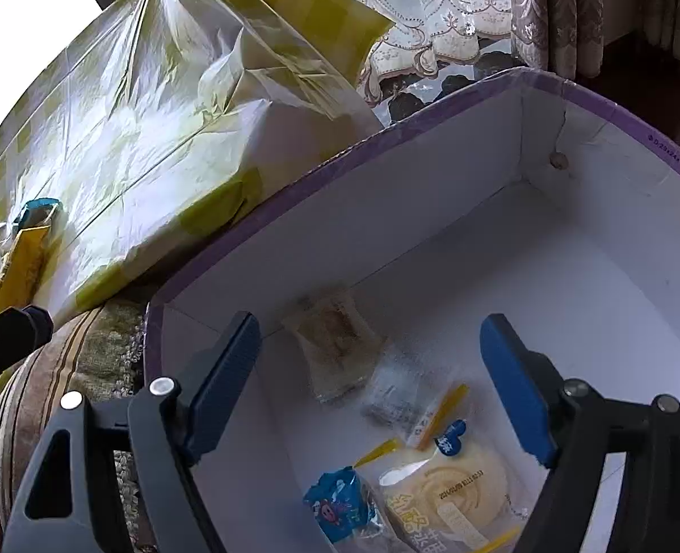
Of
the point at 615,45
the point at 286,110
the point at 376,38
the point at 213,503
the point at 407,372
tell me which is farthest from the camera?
the point at 615,45

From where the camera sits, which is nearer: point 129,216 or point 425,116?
point 425,116

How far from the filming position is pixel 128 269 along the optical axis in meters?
0.196

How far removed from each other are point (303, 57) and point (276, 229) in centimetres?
15.3

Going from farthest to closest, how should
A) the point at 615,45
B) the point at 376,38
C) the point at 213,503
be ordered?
the point at 615,45 > the point at 376,38 > the point at 213,503

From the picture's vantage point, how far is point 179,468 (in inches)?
2.28

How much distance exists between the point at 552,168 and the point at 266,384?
0.284 meters

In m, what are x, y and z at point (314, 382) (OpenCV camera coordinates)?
(-0.019, 0.079, 0.251)

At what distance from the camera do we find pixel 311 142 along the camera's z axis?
0.704 feet

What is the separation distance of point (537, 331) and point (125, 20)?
0.737 meters

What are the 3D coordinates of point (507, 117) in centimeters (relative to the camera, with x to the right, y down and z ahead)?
(11.3, -10.6, 19.9)

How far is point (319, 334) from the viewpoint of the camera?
10.40 inches

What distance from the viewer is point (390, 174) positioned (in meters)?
0.209

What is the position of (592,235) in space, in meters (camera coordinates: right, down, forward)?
(0.195, -0.025, 0.219)

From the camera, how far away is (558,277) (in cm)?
22.3

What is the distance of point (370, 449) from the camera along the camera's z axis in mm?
220

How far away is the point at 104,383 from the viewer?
16.2 centimetres

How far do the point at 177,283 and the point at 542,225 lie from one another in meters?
0.272

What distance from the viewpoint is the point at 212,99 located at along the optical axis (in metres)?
0.228

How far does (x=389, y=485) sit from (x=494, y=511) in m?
0.063

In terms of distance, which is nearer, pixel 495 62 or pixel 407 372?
pixel 407 372

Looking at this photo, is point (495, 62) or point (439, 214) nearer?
point (439, 214)

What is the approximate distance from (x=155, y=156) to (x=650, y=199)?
0.356 metres
